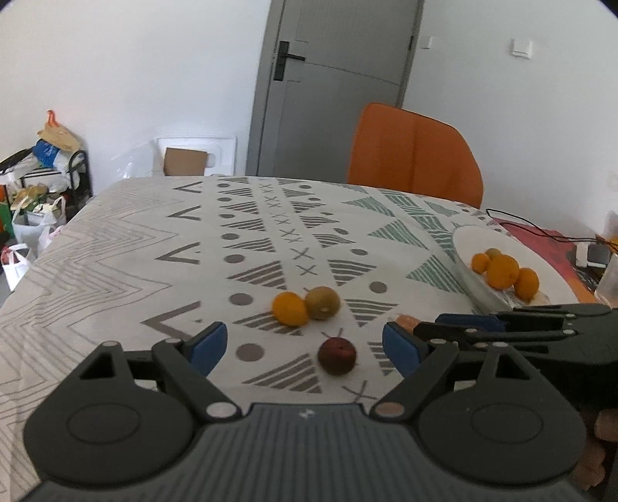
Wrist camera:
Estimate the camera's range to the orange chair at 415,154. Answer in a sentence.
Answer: That's 75.6 centimeters.
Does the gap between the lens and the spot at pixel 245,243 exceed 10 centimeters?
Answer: yes
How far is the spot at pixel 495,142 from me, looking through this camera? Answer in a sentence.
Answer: It's roughly 92.0 centimeters from the lens.
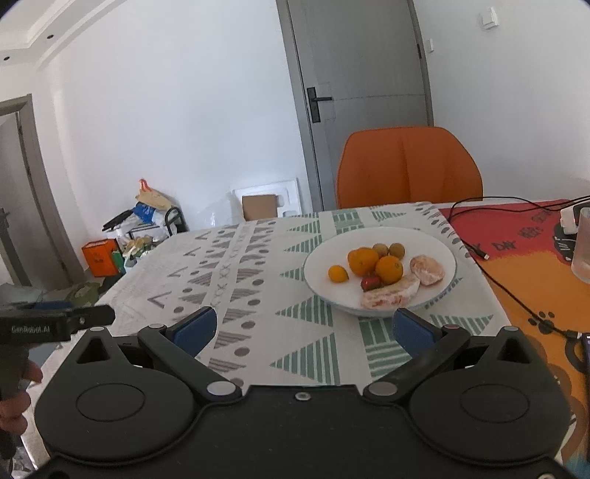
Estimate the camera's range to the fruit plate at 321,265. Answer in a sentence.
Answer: That's 39.0 centimeters.
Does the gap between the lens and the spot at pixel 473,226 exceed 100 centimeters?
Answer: no
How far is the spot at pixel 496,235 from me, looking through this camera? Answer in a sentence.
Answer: It's roughly 42.5 centimeters from the lens.
